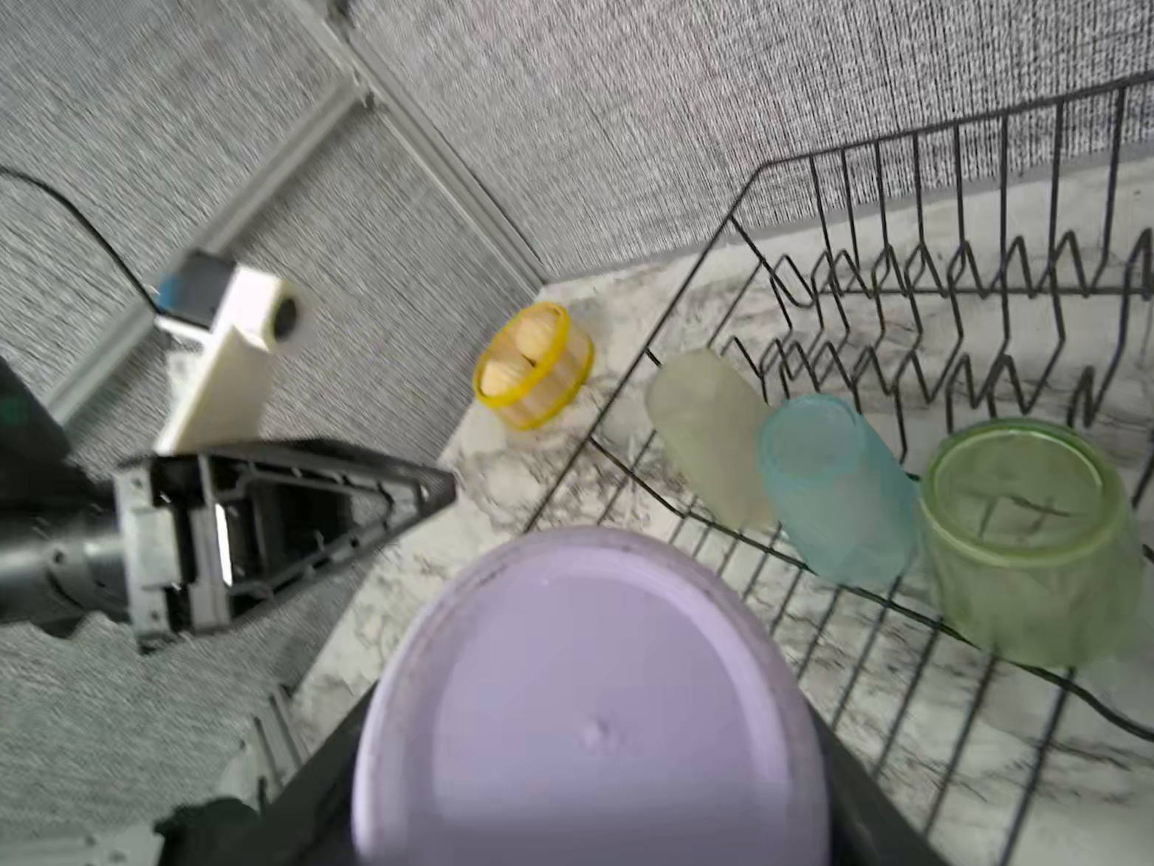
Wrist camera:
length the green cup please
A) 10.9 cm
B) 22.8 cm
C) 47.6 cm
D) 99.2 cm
A
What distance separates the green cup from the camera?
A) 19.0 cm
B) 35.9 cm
A
